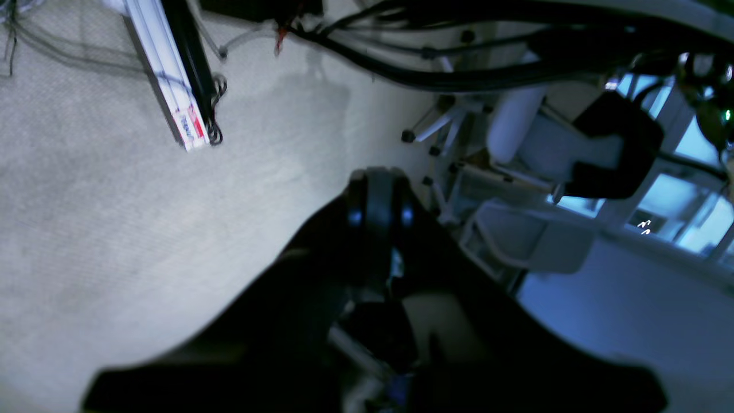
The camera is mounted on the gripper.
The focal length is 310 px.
- The aluminium rail at (166, 69) and point (550, 258): how much farther off is the second one in cm? Leave out the unit.
= 111.2
- Report the depth value at point (557, 95). Report lengths in cm. Leave out the unit.
= 136.9
- How much distance separates the camera from point (89, 201) in cm? Leave out the unit.
= 65.1
- Please report the distance between the lens and point (199, 87). Report lengths in cm. Leave out the unit.
= 65.2
- Camera-to-point (85, 264) range in cm? Leave out the unit.
= 70.0
- Give the depth of point (81, 74) relative to the camera. Report lengths in cm. Leave out the unit.
= 55.6
- Give me the range from the camera to point (558, 97). Report lengths in cm. Leave out the unit.
= 137.0
